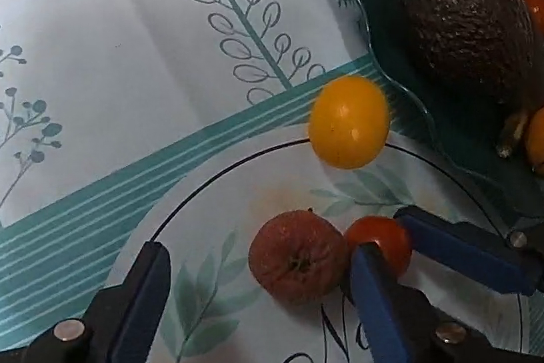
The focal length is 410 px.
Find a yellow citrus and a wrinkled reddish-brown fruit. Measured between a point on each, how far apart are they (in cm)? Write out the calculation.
Yellow citrus: pixel (349, 113), depth ≈ 14.0 cm
Wrinkled reddish-brown fruit: pixel (297, 255), depth ≈ 12.2 cm
Offset across the image ≈ 4.9 cm
Depth offset = 14.0 − 12.2 = 1.8 cm
Straight-line distance = √(offset across the image² + depth offset²) = √(4.9² + 1.8²) = 5.2 cm
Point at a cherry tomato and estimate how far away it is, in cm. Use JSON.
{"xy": [371, 231], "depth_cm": 13.9}
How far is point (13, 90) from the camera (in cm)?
13.8
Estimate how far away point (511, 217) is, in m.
0.18
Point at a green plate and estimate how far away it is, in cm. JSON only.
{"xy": [464, 125], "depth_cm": 17.5}
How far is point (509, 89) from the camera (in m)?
0.15
